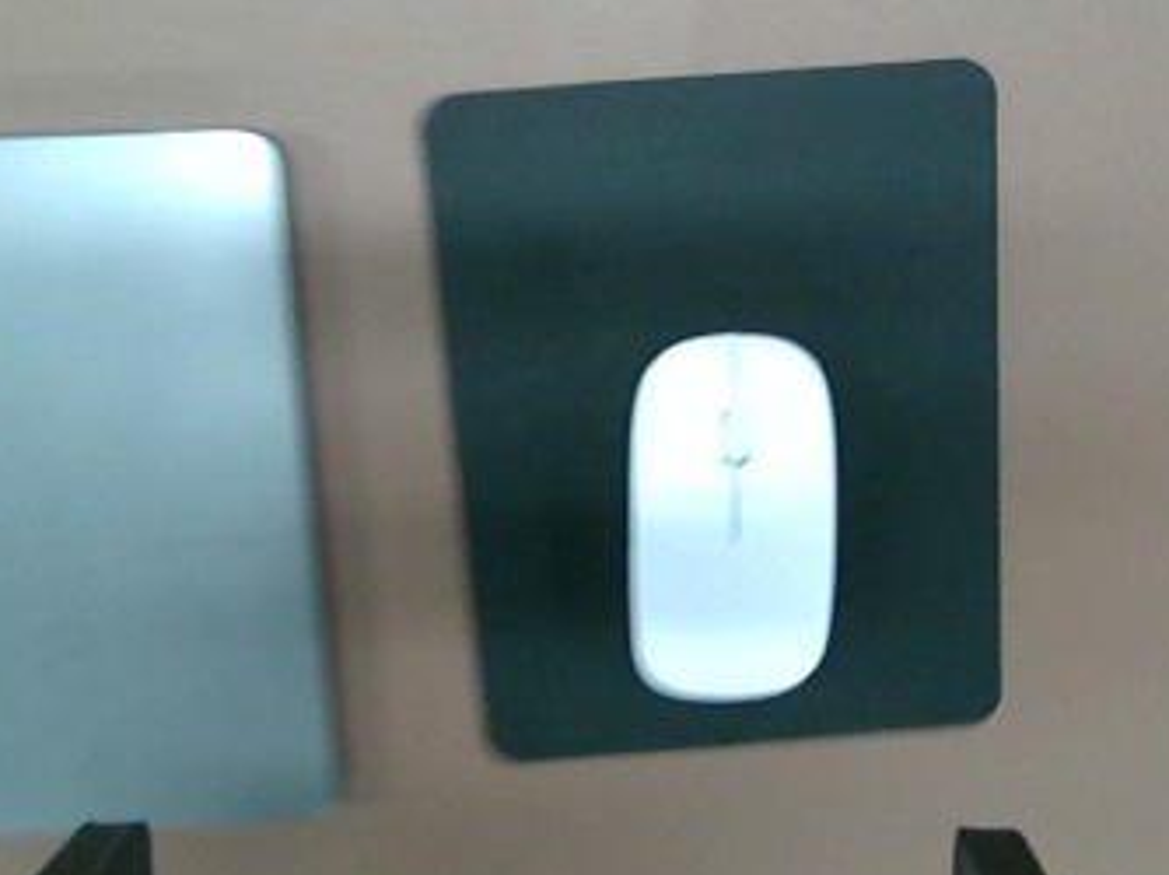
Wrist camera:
1. Ignore everything else; how wide is the white mouse seen at 736,481, in mm? Roughly is fine.
60 millimeters
2. Looking at this picture, how long is the white mouse seen at 736,481, in mm? Roughly is fine.
115 millimeters
3. Report the depth value at the white mouse seen at 736,481. In mm, please. Roughly is fine.
399 millimeters
